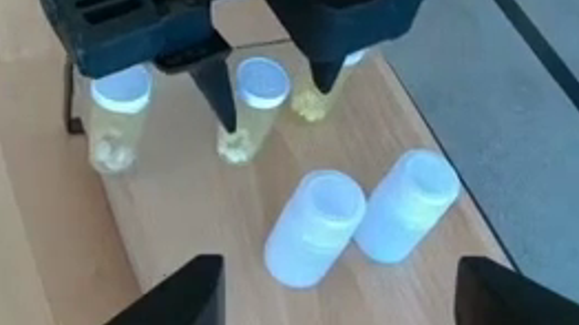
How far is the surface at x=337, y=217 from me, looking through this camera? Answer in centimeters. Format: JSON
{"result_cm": 31.2}

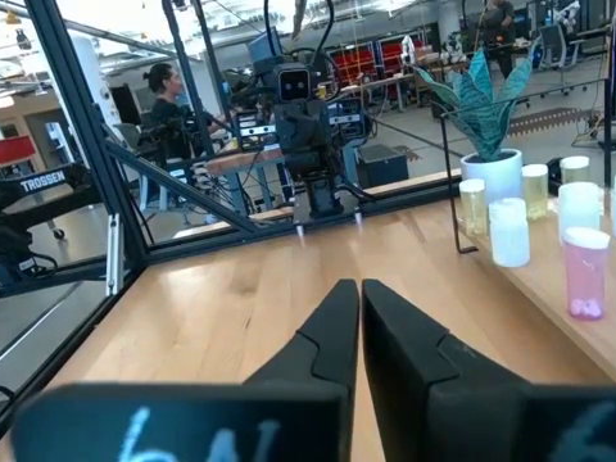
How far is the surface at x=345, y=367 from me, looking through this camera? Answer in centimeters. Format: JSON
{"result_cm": 6.2}

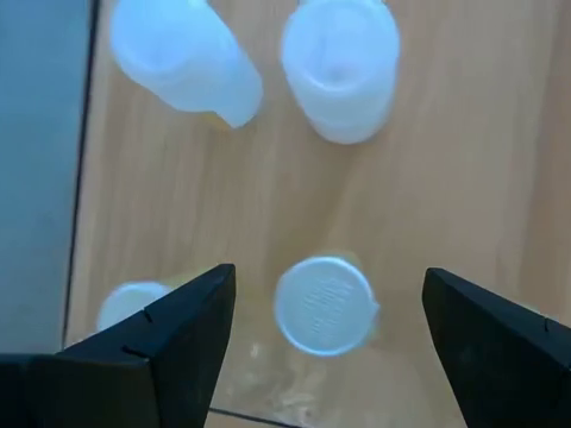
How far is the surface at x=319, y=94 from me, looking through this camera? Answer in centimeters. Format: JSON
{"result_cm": 10.4}

